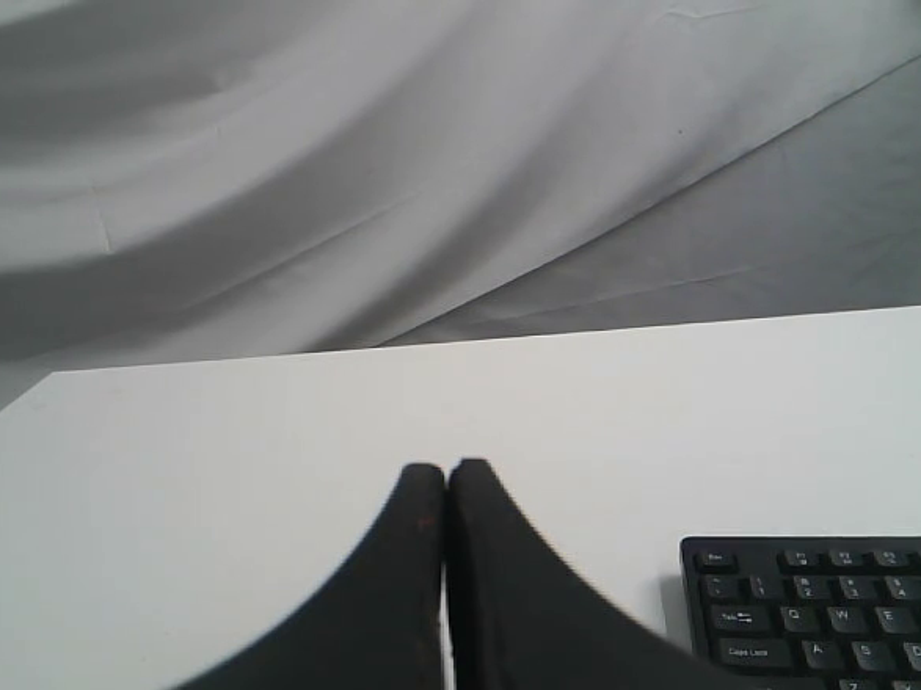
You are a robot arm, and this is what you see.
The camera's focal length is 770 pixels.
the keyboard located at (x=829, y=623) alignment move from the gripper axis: Right by 160 millimetres, down by 151 millimetres.
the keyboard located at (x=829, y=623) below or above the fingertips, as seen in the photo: Below.
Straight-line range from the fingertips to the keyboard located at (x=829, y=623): 273 millimetres.
